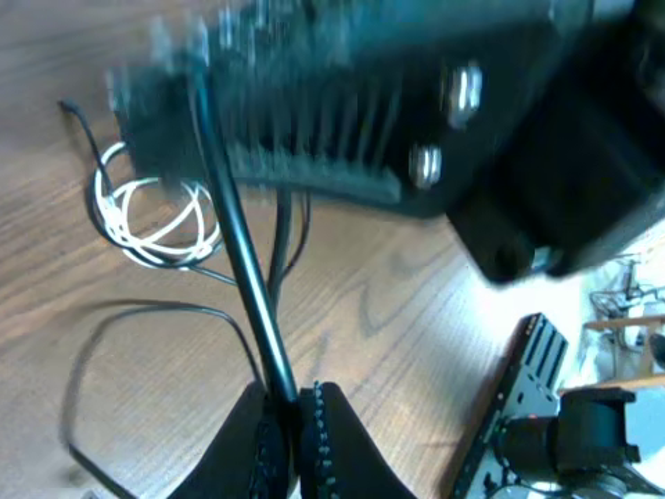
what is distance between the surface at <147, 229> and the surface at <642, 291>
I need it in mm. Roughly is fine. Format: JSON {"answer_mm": 2778}
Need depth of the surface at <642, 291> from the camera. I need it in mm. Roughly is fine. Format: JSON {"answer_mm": 2508}
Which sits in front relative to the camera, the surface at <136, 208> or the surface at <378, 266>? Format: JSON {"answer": "surface at <136, 208>"}
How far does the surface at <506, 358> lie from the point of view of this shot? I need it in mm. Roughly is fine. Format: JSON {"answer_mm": 592}
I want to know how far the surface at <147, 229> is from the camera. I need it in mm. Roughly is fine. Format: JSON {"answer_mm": 405}
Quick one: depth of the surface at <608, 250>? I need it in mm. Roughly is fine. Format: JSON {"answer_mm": 103}
